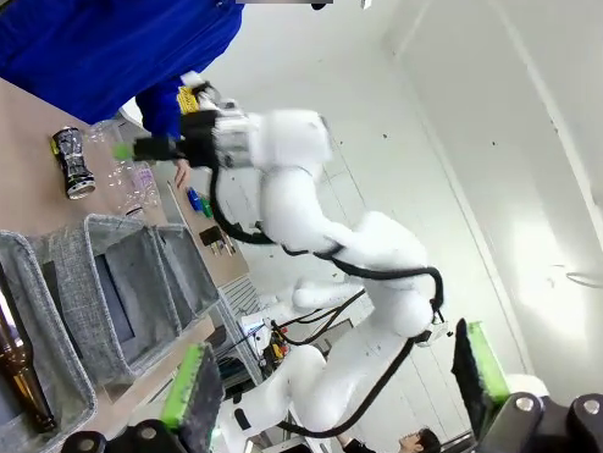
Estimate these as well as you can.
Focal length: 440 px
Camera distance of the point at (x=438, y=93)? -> 126.5 in.
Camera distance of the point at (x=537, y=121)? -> 87.3 in.
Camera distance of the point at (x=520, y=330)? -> 139.1 in.
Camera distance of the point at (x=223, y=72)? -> 131.0 in.
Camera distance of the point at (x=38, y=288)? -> 17.1 in.
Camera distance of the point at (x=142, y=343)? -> 29.2 in.
